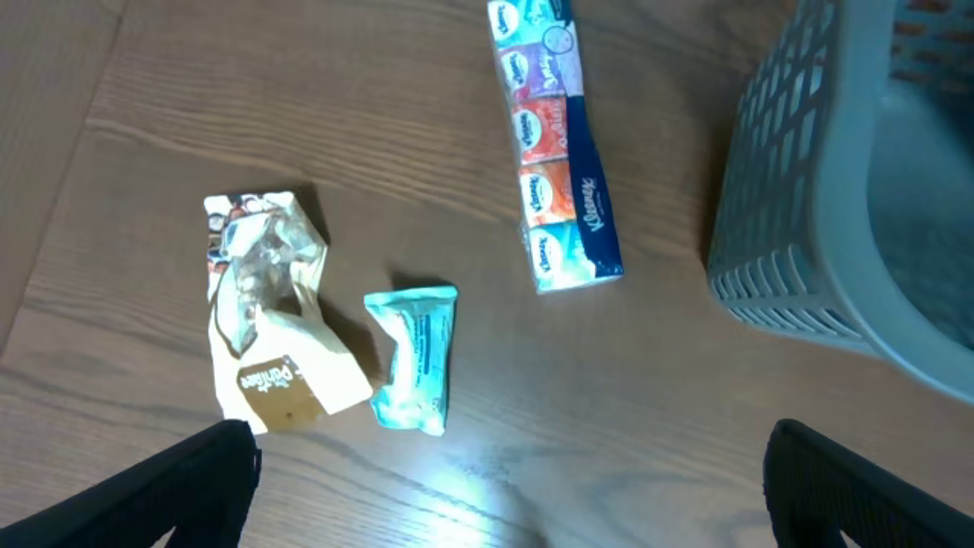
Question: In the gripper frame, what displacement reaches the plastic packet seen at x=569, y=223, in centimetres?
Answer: right 6.6 cm, down 6.9 cm and forward 31.2 cm

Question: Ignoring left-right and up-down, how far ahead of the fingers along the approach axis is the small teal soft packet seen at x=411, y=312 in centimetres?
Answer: 28.8 cm

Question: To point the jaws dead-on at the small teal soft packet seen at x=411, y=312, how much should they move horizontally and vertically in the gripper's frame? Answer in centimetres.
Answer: left 6.6 cm and down 14.0 cm

